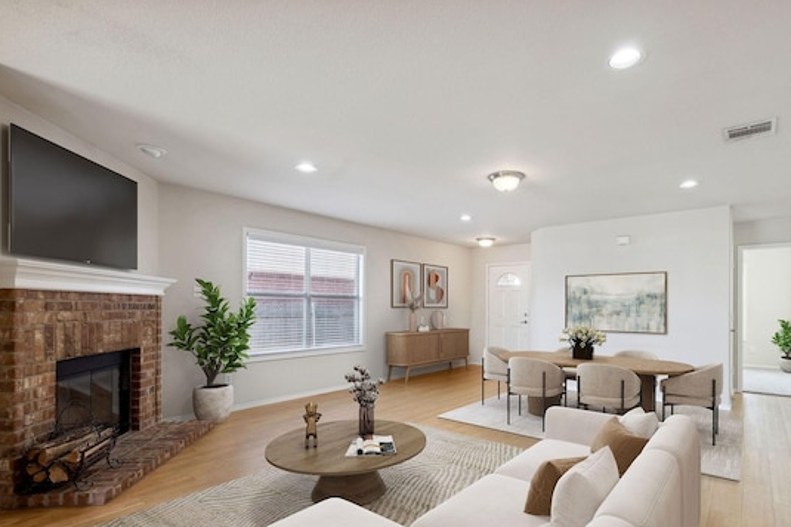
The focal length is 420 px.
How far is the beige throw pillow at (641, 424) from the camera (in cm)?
222.2
